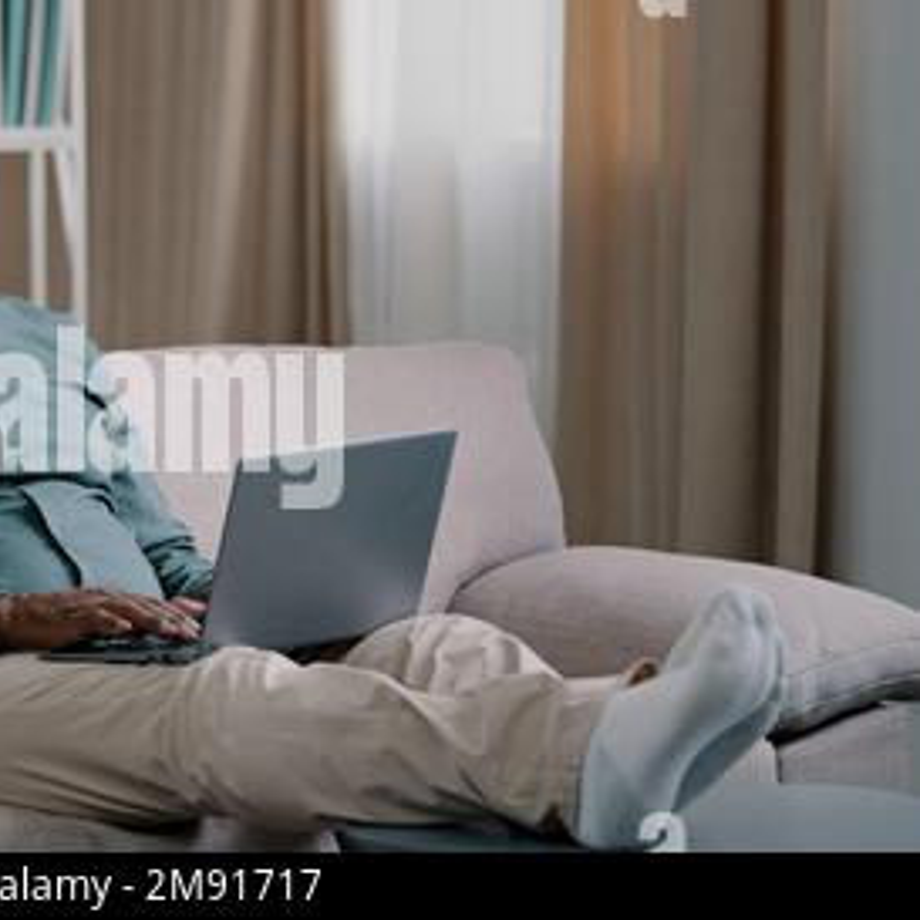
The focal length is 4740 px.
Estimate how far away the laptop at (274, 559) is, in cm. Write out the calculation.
Endpoints: (48, 655), (423, 595)
True span ≈ 32.5 cm
Apparent span = sqrt((423 - 48)^2 + (655 - 595)^2) = 380 px
Distance = focal length * true span / apparent span = 4740 * 32.5 / 380 = 405.4 cm
